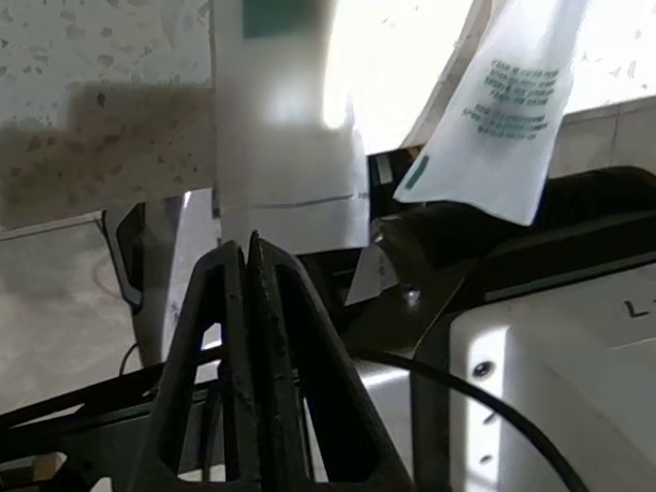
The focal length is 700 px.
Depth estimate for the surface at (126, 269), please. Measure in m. Its depth is about 0.904 meters.
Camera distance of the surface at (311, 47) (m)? Roughly 0.179 meters from the viewpoint.
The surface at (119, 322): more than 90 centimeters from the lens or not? yes
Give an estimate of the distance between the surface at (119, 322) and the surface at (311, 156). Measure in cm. About 102.6 centimeters apart.
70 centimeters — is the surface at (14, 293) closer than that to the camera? no
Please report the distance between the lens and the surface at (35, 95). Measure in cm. Roughly 16.7 centimeters.
